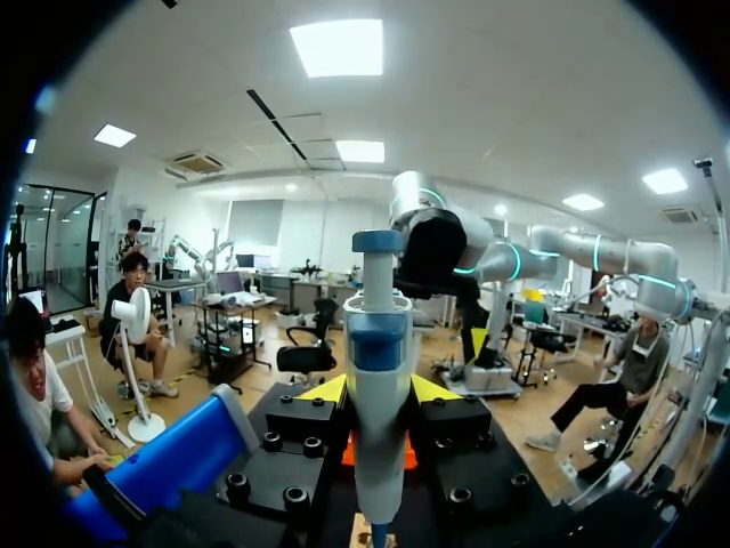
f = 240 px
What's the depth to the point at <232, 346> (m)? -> 2.222 meters
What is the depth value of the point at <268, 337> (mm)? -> 3156 millimeters
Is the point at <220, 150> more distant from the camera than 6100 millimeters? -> no
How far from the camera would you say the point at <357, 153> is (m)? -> 2.826 meters
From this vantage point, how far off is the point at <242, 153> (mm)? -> 2704 millimeters
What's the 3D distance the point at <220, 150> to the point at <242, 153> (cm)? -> 34.6 centimeters
